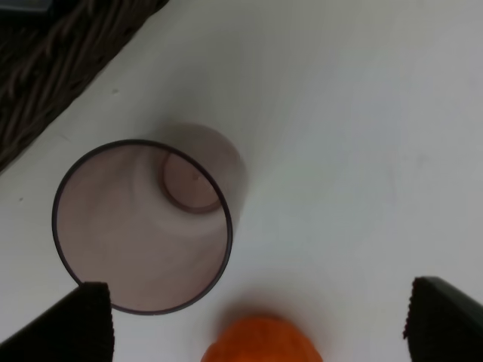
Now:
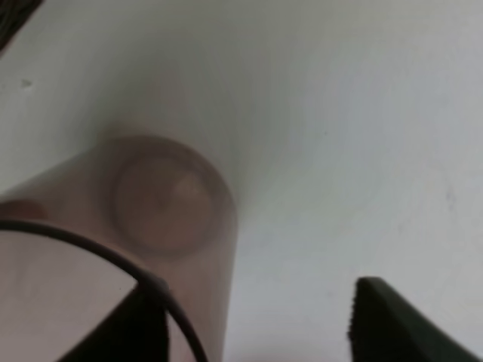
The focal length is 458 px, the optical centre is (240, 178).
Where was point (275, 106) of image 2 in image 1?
[282, 103]
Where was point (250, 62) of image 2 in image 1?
[267, 73]
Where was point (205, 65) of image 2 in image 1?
[236, 74]
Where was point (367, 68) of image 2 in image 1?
[345, 78]
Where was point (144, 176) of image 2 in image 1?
[189, 152]
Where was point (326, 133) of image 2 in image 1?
[318, 122]
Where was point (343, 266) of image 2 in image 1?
[329, 221]
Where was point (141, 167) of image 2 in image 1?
[187, 145]
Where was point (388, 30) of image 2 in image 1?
[359, 53]
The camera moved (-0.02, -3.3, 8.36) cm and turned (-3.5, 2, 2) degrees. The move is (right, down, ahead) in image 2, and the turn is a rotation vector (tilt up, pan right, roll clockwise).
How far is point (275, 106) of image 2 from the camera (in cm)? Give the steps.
Match in image 1: (282, 103)
Lens distortion: small
Corrected for the turn = (282, 103) rotated by (3.5, -2, -2) degrees = (263, 73)
Disparity in y = 73 − 106 = -33 px
Pixels from centre = 73 − 178 = -105 px
Depth = (focal length × move down − pixels from centre × move ahead) / disparity = (458 × (-3.3) − (-105) × 8.36) / (-33) = (-1511.4 − (-877.8)) / (-33) = -633.6 / (-33) = 19.2 cm
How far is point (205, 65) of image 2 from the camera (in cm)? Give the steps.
Match in image 1: (236, 74)
Lens distortion: small
Corrected for the turn = (236, 74) rotated by (3.5, -2, -2) degrees = (216, 44)
Disparity in y = 44 − 65 = -21 px
Pixels from centre = 44 − 178 = -134 px
Depth = (focal length × move down − pixels from centre × move ahead) / disparity = (458 × (-3.3) − (-134) × 8.36) / (-21) = (-1511.4 − (-1120.24)) / (-21) = -391.16 / (-21) = 18.6 cm
